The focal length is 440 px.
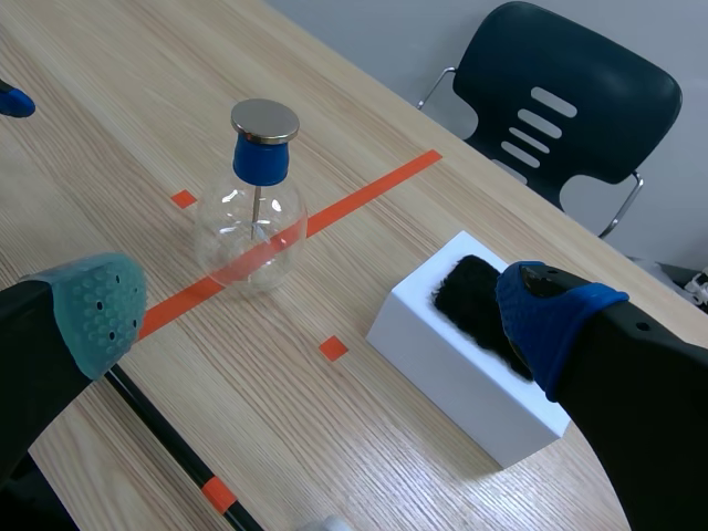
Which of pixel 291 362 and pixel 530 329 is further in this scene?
pixel 291 362

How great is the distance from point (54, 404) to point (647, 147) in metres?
1.026

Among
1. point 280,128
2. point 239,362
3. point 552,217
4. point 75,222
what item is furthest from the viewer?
point 552,217

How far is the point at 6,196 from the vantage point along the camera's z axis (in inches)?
15.09

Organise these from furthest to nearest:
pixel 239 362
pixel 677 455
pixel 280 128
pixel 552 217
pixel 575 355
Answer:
pixel 552 217, pixel 239 362, pixel 280 128, pixel 575 355, pixel 677 455

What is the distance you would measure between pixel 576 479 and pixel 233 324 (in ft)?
1.037

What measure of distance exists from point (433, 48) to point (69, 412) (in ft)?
3.881

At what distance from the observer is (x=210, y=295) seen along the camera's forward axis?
1.236ft

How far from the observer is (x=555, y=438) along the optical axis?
29.1cm

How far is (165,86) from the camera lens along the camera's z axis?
1.760 feet

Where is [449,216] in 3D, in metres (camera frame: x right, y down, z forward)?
(0.106, -0.056, 0.522)

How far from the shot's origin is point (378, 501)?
310 mm

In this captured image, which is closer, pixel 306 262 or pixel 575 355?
pixel 575 355

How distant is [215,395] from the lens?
0.327 metres

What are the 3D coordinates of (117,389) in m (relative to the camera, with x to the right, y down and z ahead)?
(-0.169, 0.088, 0.298)

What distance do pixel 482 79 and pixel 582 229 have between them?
56.1 cm

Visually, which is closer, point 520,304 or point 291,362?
point 520,304

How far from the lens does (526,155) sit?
1.083 metres

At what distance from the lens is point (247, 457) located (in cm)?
30.7

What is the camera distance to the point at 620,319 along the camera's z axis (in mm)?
77

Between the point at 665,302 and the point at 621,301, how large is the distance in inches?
21.73

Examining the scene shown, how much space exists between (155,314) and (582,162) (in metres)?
0.933

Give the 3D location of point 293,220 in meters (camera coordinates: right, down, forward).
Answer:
(-0.054, -0.034, 0.350)
